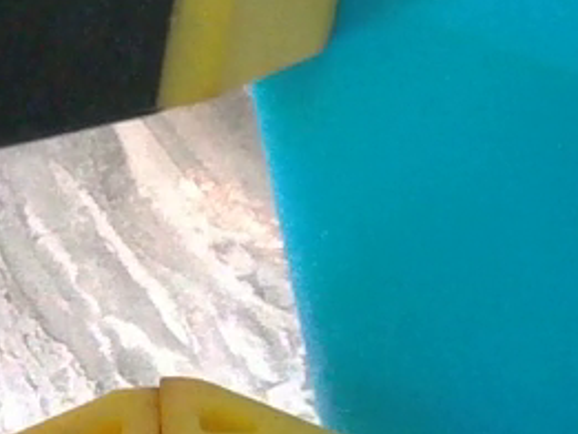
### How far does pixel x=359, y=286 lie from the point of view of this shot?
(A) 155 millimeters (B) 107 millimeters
(B) 107 millimeters

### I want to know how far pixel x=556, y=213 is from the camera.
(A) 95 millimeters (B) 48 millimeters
(A) 95 millimeters

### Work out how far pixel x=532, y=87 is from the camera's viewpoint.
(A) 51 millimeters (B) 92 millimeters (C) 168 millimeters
(B) 92 millimeters

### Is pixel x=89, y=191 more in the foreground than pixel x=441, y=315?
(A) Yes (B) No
(B) No

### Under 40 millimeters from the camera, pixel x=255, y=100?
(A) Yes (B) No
(B) No

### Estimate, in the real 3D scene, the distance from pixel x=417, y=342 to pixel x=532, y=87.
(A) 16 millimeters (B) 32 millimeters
(B) 32 millimeters

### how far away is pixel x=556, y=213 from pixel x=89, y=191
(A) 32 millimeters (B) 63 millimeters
(B) 63 millimeters

